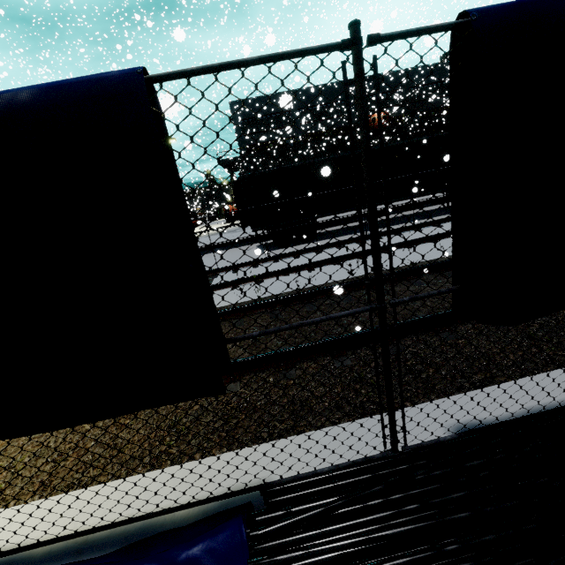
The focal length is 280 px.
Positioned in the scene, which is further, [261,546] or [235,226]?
[235,226]

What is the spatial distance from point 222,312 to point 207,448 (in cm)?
311

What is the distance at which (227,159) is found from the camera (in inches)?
1455

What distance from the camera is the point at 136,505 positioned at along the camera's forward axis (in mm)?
2592

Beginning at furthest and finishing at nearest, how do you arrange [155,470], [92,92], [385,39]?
[155,470], [385,39], [92,92]

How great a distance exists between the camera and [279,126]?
129 ft

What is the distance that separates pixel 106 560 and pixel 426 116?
52055 millimetres

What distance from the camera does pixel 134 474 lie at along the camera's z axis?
290cm

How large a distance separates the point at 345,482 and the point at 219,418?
160 cm

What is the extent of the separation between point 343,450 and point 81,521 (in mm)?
2466

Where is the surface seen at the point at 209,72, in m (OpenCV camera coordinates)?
(-0.39, -1.12, 1.51)

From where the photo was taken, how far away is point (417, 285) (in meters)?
5.73

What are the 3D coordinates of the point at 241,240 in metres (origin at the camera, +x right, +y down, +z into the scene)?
(-2.62, -2.68, 18.03)

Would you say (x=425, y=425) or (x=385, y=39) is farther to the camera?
(x=425, y=425)

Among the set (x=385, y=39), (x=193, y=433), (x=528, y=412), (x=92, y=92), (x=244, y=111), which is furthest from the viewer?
(x=244, y=111)

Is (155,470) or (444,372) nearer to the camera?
(155,470)

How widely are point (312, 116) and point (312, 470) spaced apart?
147ft

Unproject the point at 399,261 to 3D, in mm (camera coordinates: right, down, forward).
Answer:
(3164, -561, 7641)

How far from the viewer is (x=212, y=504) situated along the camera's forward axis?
8.08ft

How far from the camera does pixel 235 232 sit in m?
25.0

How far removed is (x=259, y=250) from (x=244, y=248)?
11800 mm

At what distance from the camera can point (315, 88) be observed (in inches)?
1519

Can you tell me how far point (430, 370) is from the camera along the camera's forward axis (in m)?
3.42
